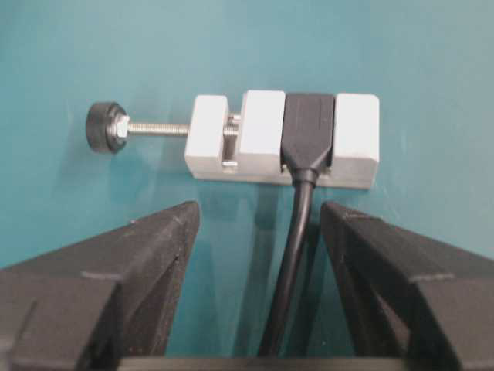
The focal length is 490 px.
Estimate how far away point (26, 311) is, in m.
0.065
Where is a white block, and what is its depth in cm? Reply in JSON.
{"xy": [210, 115], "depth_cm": 15.6}
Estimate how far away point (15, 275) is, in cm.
7.3
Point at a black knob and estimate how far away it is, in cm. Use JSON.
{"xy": [105, 114], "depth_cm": 15.6}
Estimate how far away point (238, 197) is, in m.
0.163
